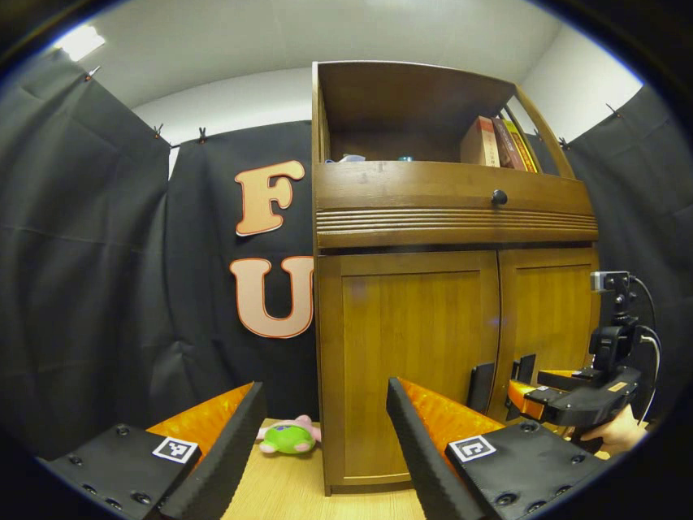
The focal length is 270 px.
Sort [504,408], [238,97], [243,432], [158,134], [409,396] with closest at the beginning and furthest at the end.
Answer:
[243,432] → [409,396] → [504,408] → [158,134] → [238,97]

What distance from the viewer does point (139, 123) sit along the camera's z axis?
67.3 cm

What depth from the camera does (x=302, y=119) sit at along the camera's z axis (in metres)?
1.04

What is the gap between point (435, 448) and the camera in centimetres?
7.0

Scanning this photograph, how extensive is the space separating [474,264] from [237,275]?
2.417ft

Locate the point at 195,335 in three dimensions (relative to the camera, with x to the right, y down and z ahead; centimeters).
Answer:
(-53.1, 30.7, 77.3)

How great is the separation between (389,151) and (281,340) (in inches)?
32.47

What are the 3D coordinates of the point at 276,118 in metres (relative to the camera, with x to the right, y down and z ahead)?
(-0.322, -0.789, 1.060)

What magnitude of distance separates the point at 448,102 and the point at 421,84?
0.411 ft

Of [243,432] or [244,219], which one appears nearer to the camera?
[243,432]

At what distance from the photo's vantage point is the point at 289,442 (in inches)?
19.69

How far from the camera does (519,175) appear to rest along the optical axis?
1.184 ft

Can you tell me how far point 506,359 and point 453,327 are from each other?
0.13 meters

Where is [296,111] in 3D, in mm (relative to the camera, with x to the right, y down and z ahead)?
(-223, -827, 1065)

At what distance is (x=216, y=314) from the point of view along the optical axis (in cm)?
82.6

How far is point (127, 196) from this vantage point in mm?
636

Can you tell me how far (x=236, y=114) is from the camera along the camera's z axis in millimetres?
1092

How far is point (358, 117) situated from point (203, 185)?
67.3 cm

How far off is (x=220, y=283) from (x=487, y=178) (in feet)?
2.82

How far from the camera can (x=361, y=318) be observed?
34.5 centimetres

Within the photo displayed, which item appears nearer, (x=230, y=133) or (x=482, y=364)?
(x=482, y=364)

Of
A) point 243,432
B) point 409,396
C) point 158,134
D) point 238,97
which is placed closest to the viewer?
point 243,432

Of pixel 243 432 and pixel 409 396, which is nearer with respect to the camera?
pixel 243 432
